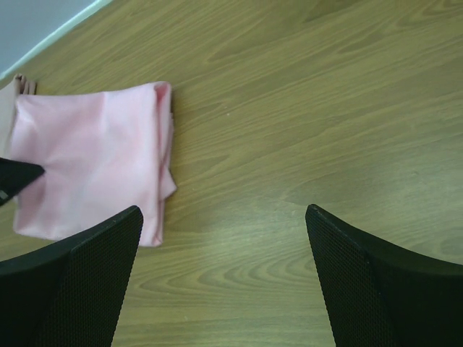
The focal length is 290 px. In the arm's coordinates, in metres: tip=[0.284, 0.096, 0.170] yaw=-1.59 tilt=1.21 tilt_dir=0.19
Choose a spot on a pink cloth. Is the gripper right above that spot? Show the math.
Pink cloth: at (100, 144)
Going straight down, the gripper lands at: (303, 232)
Gap right in the image ≈ -0.256 m
Gap up in the image ≈ 0.126 m
Image right, in the arm's axes = (cos(yaw), sin(yaw)) = (cos(-1.59), sin(-1.59)) = (-0.019, -1.000)
Image up, in the arm's axes = (-sin(yaw), cos(yaw)) = (1.000, -0.019)
Move = gap right × image right + gap up × image up = -0.256 × (-0.019, -1.000) + 0.126 × (1.000, -0.019) = (0.131, 0.254) m
Goal = tip + move = (0.284, 0.096) + (0.131, 0.254) = (0.415, 0.350) m
Length of the move = √(0.131² + 0.254²) = 0.286 m
Lined up (within 0.02 m)? 0.286 ≥ 0.02, so no
